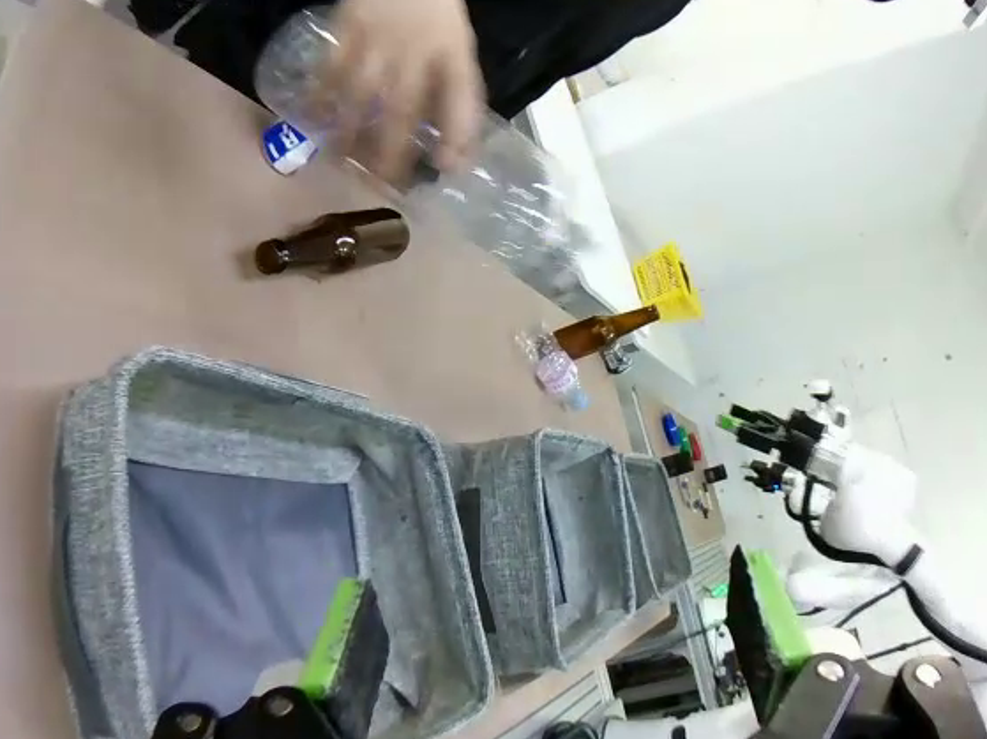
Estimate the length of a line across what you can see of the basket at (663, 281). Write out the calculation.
Physical size ≈ 29.8 cm
Opposite edges: (650, 253), (679, 320)
Apparent size = √((679 − 650)² + (320 − 253)²) = 73 px
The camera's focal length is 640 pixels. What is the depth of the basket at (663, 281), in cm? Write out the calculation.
Distance from the camera = focal length × physical size / apparent size = 640 × 29.8 / 73 = 261.3 cm
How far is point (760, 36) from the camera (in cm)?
199.5
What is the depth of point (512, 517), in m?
0.539
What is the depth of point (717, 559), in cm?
256.4
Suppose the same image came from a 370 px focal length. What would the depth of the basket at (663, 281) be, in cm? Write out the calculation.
Distance from the camera = focal length × physical size / apparent size = 370 × 29.8 / 73 = 151.0 cm
